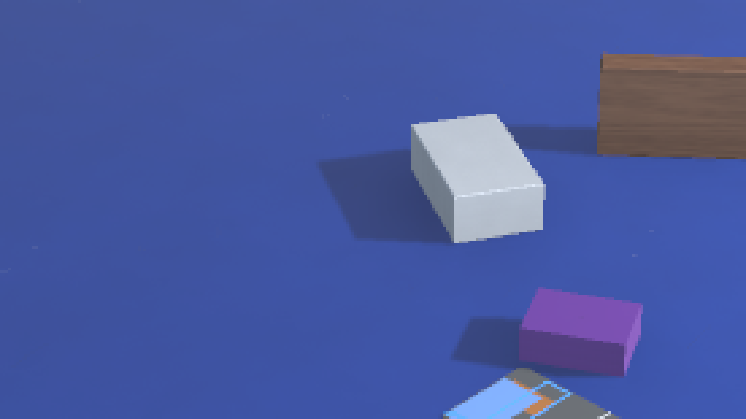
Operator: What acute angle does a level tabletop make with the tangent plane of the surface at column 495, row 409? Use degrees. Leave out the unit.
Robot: 0
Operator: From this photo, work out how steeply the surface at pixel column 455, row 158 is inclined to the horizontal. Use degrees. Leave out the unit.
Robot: 0
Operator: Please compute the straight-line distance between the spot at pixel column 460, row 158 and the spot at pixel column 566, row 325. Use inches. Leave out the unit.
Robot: 6
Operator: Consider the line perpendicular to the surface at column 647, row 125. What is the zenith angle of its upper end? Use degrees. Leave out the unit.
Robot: 90
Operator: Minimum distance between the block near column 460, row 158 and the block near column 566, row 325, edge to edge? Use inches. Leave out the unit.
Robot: 3
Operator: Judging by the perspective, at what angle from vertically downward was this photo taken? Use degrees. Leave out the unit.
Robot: 59
